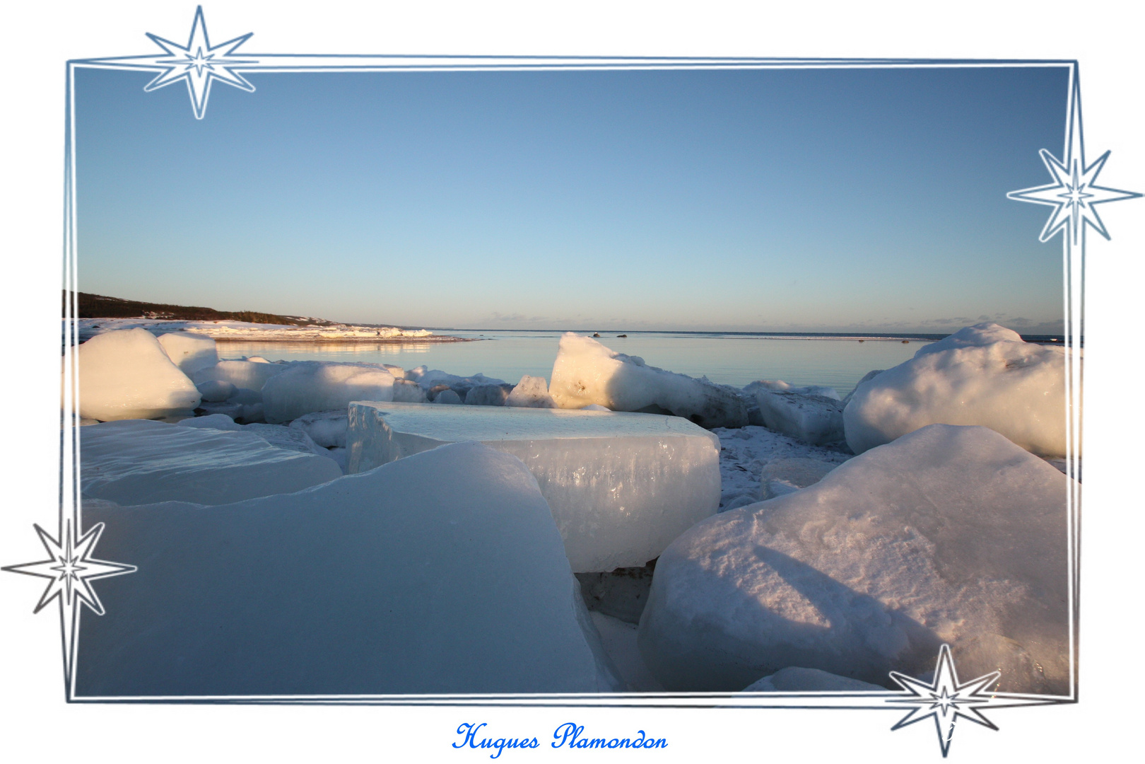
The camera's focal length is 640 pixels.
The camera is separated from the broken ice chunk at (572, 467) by 1.85 m.
